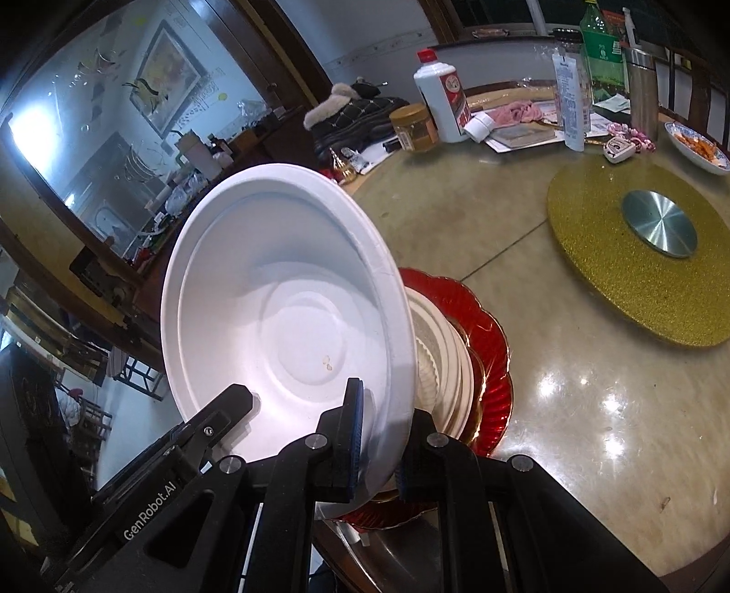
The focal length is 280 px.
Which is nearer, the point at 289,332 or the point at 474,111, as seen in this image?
the point at 289,332

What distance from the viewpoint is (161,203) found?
902 millimetres

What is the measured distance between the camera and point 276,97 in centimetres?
117.8

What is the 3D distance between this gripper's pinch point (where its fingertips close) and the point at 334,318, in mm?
41

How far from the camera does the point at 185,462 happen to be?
8.2 cm

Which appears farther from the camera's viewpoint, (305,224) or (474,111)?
(474,111)

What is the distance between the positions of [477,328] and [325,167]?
528 millimetres

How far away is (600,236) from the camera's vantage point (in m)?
0.226

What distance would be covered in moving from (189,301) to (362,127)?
595 millimetres

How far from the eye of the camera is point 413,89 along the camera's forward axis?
4.245 ft

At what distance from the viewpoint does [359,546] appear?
0.177 metres

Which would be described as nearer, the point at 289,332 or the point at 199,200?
the point at 289,332

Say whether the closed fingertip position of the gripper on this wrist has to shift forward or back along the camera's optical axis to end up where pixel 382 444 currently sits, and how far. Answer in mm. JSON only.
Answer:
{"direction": "back", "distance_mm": 52}

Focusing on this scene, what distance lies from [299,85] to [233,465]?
1728 millimetres

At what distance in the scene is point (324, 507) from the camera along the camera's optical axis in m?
0.087

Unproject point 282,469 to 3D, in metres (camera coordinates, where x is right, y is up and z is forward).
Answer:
(-0.024, -0.042, 0.064)

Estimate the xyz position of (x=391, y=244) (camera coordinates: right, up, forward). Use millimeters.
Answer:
(26, 95, 379)

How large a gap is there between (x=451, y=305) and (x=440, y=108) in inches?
15.34

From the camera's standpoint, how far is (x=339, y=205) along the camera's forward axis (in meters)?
0.079

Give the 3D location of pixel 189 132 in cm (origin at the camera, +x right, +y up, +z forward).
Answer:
(-76.6, 75.9, 80.0)

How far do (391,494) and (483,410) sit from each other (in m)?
0.082

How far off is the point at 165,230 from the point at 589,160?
4.301 ft

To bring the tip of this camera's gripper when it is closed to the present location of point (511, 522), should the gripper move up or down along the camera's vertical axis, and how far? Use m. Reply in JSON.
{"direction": "down", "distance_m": 0.018}

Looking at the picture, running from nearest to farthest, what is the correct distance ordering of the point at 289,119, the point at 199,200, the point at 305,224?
the point at 305,224 → the point at 199,200 → the point at 289,119

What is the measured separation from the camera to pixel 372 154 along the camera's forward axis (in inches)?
21.96

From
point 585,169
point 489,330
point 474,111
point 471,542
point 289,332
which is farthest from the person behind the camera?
point 474,111

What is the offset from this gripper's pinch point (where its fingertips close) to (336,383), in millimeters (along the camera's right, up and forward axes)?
(-20, 0, 12)
